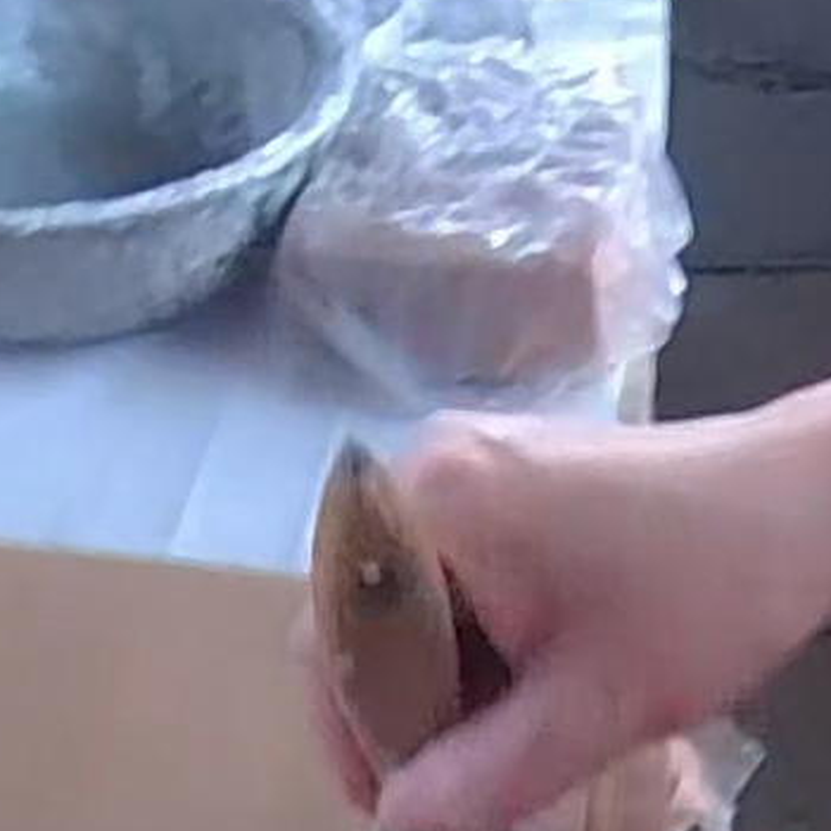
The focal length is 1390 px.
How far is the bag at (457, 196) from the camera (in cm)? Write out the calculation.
Edges: (281, 232), (689, 232)
True span ≈ 15.4 cm
Span in the image = 689 − 281 = 408 px
Distance = focal length × true span ÷ span in the image = 1390 × 15.4 ÷ 408 = 52.5 cm
